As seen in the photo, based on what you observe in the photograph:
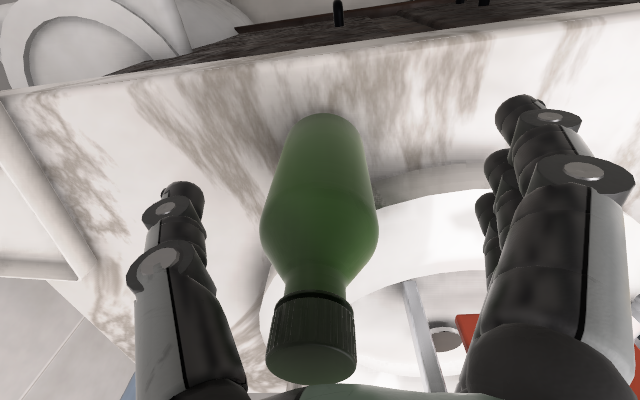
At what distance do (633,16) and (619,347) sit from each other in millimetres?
264

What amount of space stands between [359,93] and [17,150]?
0.30m

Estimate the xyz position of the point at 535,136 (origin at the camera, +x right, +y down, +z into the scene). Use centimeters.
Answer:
(6.4, -1.9, 8.4)

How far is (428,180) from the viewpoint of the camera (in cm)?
23.8

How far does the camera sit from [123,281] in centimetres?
37.2

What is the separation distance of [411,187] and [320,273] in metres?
0.14

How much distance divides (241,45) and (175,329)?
1.795 feet

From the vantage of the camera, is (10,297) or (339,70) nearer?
(339,70)

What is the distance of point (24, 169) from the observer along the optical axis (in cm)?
25.5

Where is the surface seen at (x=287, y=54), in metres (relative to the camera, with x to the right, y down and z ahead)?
(-0.026, -0.114, 0.223)

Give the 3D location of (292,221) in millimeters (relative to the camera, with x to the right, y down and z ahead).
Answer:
(-13, 10, 135)

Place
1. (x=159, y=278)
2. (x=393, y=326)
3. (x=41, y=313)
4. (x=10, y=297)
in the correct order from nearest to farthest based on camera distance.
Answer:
1. (x=159, y=278)
2. (x=393, y=326)
3. (x=10, y=297)
4. (x=41, y=313)

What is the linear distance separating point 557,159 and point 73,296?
0.54m

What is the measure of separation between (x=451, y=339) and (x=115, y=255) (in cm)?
41.5

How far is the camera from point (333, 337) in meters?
0.10

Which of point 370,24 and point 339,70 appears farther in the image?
point 370,24

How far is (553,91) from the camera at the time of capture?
21.4 cm

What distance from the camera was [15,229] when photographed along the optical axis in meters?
0.32

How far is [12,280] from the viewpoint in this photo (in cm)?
63.7

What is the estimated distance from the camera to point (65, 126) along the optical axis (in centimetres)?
24.6

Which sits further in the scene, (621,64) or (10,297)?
(10,297)

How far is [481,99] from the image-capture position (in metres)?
0.22

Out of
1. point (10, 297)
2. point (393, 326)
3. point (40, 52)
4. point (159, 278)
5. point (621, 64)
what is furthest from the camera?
point (10, 297)
